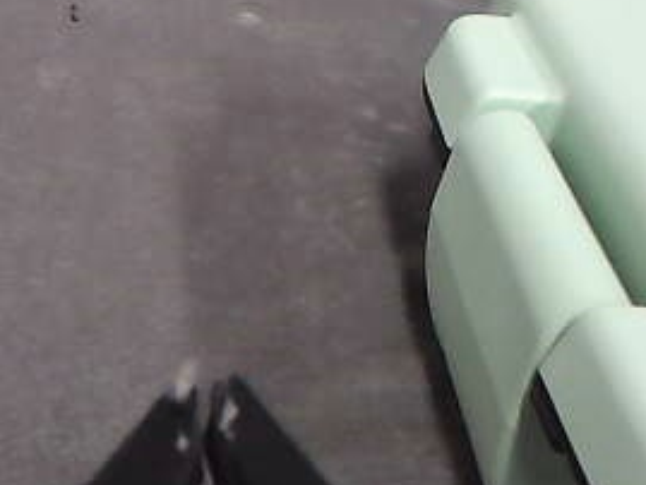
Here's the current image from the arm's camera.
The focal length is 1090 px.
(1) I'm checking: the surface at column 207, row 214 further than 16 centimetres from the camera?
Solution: Yes.
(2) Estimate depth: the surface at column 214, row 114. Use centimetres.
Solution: Its depth is about 39.7 centimetres.
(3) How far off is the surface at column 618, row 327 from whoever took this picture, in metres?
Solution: Depth: 0.213 metres.
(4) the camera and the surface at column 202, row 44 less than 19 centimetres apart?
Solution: No.
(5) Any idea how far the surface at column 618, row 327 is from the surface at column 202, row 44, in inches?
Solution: Roughly 10.5 inches.
